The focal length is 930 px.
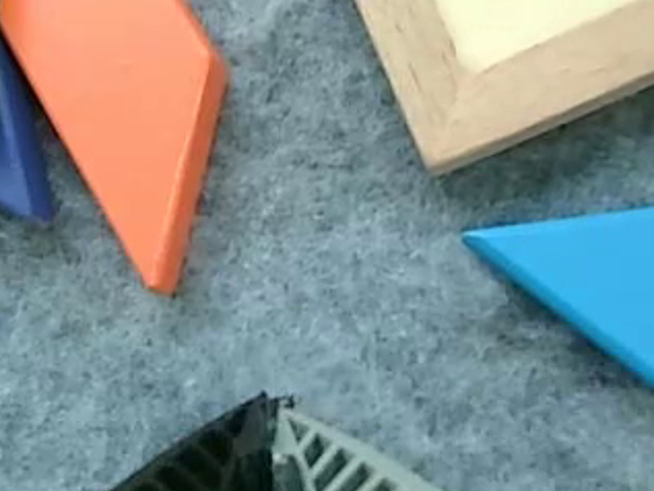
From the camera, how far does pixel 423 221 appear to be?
0.127 m

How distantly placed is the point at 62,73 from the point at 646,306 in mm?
84

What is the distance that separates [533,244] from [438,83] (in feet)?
0.081

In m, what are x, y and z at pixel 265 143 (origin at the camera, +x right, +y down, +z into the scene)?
(-0.009, -0.014, 0.133)

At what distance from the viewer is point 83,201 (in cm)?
13.7

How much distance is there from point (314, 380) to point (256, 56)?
47mm

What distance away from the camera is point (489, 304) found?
4.90 inches

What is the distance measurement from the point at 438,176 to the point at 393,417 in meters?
0.033

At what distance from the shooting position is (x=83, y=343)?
0.444 feet

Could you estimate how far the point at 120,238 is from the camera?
0.128m

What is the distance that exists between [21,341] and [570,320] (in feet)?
0.258

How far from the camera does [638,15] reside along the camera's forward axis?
0.393ft

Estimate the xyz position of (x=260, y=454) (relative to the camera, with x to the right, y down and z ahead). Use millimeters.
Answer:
(-8, 26, 115)

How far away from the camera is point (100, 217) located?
0.448 ft

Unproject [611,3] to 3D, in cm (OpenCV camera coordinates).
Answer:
(3.7, -3.1, 12.2)

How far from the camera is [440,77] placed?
0.123 meters

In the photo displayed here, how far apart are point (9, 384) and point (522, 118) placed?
0.271 feet

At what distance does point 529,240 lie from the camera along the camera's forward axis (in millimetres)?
116
